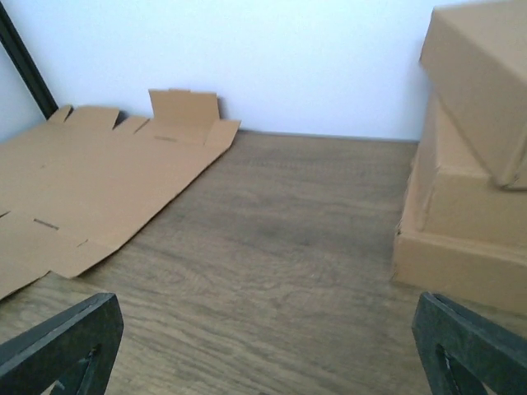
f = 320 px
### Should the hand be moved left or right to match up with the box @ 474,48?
Right.

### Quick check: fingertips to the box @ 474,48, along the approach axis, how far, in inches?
Approximately 7.9in.

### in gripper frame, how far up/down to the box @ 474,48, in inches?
2.8in up.

